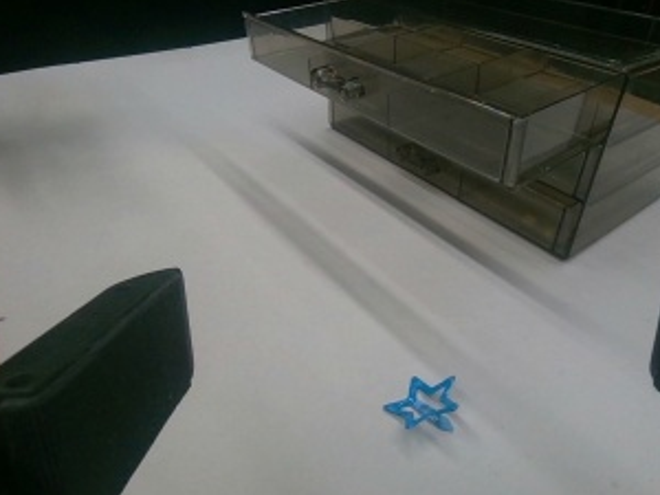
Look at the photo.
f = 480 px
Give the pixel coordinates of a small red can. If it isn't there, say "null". null
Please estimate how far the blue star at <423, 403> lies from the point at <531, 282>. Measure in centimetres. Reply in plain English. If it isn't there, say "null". A string stretched from the blue star at <423, 403> to the point at <531, 282> would measure 9.7 cm.
